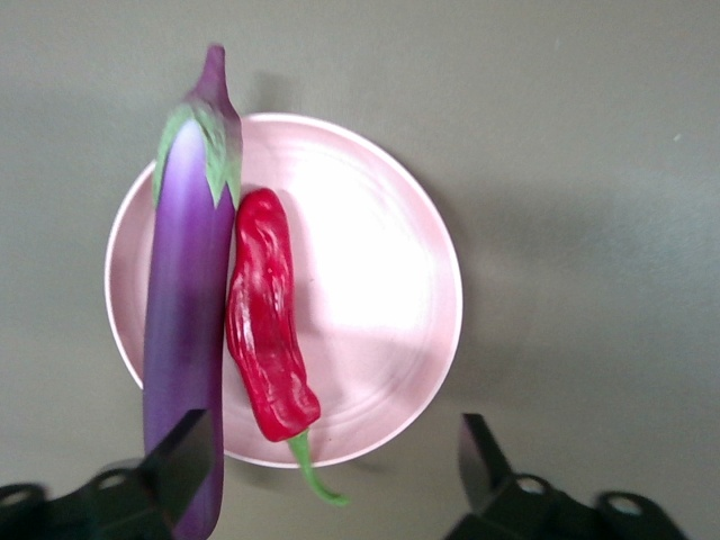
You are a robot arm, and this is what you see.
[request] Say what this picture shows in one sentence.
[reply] The picture shows a purple eggplant and a red pepper on a pink plate, with black gripper fingers at the bottom edge.
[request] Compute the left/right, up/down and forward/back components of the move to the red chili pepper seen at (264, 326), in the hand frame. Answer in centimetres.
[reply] Left 4.1 centimetres, up 3.0 centimetres, forward 6.3 centimetres.
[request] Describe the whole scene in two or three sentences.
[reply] A pink plate sits on a plain grey surface, with a glossy red pepper and a long purple eggplant lying across its left side. The eggplant extends past the plate's edge at both ends, and the pepper's green stem hangs over the lower rim. Two black gripper fingers reach in from the bottom of the view.
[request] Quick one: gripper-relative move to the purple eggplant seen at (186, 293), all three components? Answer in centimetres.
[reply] Left 7.2 centimetres, up 5.0 centimetres, forward 4.3 centimetres.
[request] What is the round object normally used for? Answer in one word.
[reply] Serving
